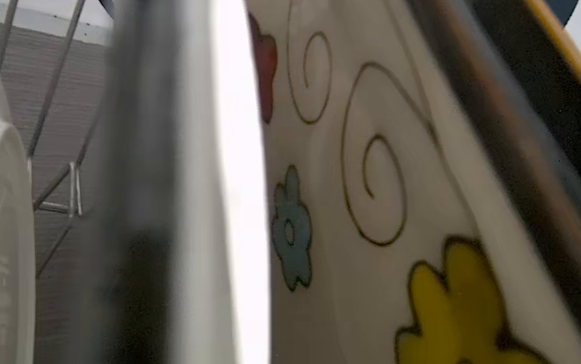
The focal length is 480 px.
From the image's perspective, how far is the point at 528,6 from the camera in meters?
0.13

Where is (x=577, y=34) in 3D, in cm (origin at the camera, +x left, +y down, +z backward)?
(-19.0, -9.1, -37.7)

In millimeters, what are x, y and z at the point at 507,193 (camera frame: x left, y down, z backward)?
(-26, 2, -65)

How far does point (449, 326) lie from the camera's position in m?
0.09

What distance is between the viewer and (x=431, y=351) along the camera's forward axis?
0.09m

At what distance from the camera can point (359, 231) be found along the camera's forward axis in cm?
11.0

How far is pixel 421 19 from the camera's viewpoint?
8.2 centimetres

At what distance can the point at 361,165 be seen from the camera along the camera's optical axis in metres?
0.11

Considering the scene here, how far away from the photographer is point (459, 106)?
7.5 cm

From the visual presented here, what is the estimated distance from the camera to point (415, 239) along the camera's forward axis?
0.302 ft

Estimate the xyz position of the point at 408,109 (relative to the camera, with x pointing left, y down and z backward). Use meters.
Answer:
(-0.019, -0.011, -0.089)

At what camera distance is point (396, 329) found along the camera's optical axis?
10.0 cm
